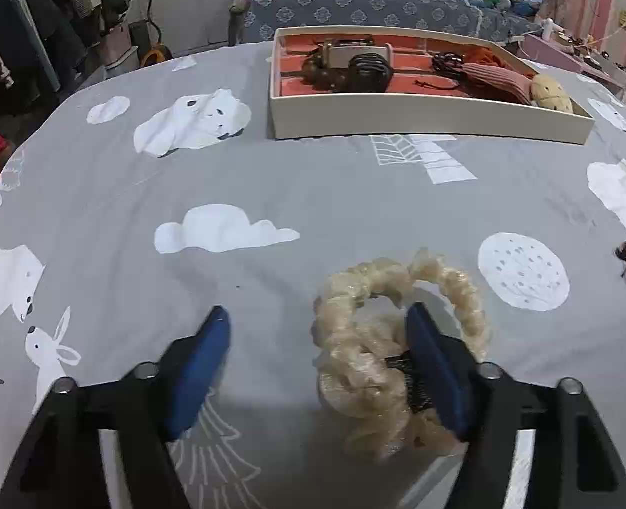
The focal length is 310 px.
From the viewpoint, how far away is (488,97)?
264 millimetres

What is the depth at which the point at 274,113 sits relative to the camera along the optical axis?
7.84 inches

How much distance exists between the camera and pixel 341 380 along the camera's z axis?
3.87 inches

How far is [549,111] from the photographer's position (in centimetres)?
19.6

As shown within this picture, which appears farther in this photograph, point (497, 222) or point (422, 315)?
point (497, 222)

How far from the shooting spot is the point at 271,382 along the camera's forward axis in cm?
11.8

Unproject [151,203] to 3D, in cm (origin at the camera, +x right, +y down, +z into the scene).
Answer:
(-10.6, -3.2, 18.0)

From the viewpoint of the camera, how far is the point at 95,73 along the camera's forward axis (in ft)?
5.12

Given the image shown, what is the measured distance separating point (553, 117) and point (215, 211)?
0.30 meters

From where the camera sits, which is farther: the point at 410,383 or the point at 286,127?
the point at 286,127

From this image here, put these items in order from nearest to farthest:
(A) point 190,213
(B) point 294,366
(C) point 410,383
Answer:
(C) point 410,383
(B) point 294,366
(A) point 190,213

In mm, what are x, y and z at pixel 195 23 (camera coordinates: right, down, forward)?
(-1268, -2427, 2433)

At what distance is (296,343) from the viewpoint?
12.8 centimetres

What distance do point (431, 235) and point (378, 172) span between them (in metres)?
0.06

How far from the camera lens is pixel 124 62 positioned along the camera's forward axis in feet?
6.35

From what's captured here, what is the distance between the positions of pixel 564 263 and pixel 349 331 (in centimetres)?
14.8

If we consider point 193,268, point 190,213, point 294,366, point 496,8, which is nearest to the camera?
point 294,366

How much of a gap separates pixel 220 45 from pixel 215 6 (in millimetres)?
466

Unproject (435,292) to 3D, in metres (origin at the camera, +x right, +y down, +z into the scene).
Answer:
(0.053, 0.017, 0.126)

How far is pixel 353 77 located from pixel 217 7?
339.2 cm

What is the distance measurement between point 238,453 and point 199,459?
0.056 ft

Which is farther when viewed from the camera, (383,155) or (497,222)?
(383,155)

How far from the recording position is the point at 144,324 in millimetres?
132
